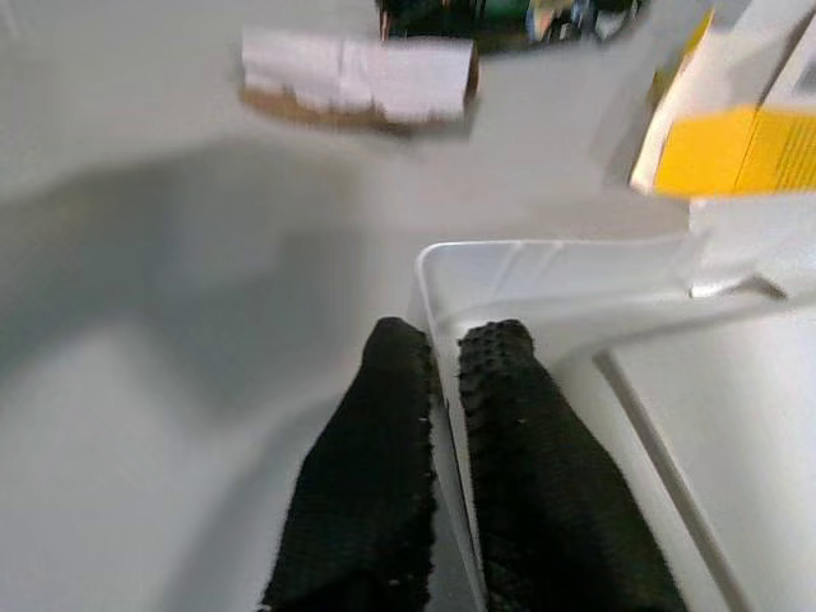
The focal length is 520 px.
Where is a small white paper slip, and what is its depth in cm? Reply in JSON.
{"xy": [415, 79], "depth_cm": 18.0}
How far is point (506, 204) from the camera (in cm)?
17.0
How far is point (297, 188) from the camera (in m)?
0.177
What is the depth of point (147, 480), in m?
0.121
